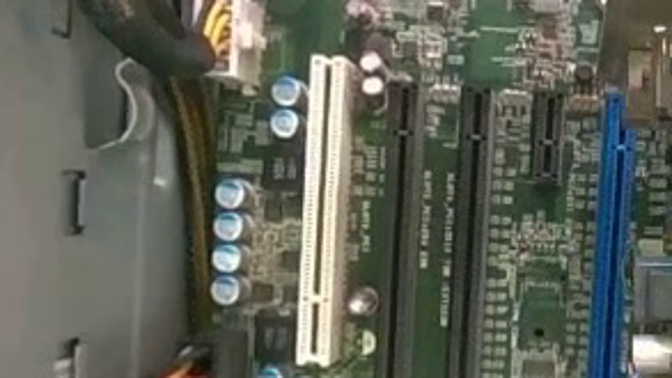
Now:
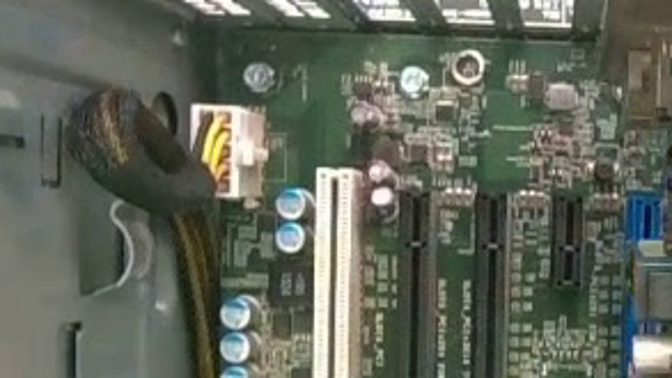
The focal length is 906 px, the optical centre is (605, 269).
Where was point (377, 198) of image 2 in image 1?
[368, 87]
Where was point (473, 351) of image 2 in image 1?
[454, 241]
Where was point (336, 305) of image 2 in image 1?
[325, 188]
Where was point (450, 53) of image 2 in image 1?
out of view
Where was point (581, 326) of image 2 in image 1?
[558, 220]
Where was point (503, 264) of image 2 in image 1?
[486, 157]
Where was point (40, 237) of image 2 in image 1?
[49, 81]
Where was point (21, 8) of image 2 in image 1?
out of view
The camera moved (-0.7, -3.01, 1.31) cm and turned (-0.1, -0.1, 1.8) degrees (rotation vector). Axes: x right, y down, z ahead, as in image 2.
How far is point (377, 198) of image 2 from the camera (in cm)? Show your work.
In image 1: (368, 87)
Lens distortion: small
Without the rotation = (368, 87) rotated by (0.1, 0.1, -1.8) degrees = (364, 93)
Shift in y = 93 - 198 = -105 px
Pixels from centre = 93 - 269 = -176 px
Depth = (focal length · move down - pixels from centre · move ahead) / shift = (906 · (-3.01) - (-176) · 1.31) / (-105) = (-2727.06 - (-230.56)) / (-105) = -2496.5 / (-105) = 23.8 cm
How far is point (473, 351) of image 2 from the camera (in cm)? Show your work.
In image 1: (454, 241)
Lens distortion: small
Without the rotation = (454, 241) rotated by (0.1, 0.1, -1.8) degrees = (455, 244)
Shift in y = 244 - 351 = -107 px
Pixels from centre = 244 - 269 = -25 px
Depth = (focal length · move down - pixels from centre · move ahead) / shift = (906 · (-3.01) - (-25) · 1.31) / (-107) = (-2727.06 - (-32.75)) / (-107) = -2694.31 / (-107) = 25.2 cm
